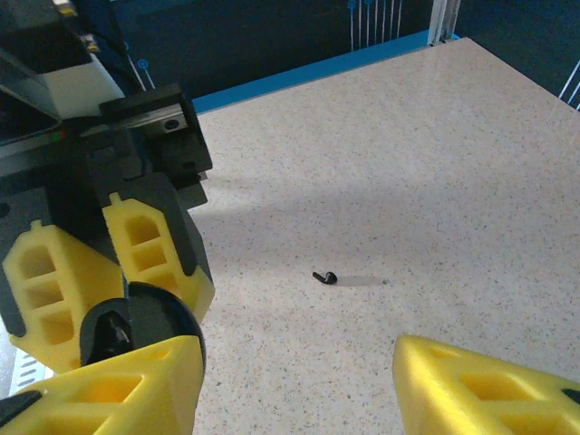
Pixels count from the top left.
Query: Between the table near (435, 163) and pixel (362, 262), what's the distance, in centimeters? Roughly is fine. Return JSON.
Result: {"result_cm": 21}
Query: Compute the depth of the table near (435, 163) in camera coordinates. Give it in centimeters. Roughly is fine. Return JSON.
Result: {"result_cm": 54}
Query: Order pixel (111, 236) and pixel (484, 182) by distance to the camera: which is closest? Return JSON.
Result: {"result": "pixel (111, 236)"}
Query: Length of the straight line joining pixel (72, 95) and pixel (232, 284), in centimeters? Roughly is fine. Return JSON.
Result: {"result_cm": 35}
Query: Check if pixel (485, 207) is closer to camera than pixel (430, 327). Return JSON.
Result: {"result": false}
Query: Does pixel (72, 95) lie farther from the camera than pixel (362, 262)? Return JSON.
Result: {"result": false}
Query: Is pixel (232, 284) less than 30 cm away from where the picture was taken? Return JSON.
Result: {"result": false}
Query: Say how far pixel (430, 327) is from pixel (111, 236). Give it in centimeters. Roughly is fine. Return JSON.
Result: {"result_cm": 36}
